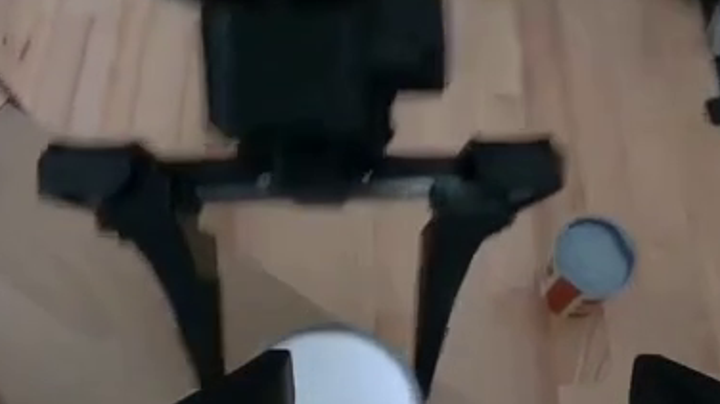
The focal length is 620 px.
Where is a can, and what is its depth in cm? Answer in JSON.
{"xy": [592, 261], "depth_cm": 46.4}
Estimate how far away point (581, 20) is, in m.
0.61
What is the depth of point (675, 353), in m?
0.50
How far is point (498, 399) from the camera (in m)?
0.47
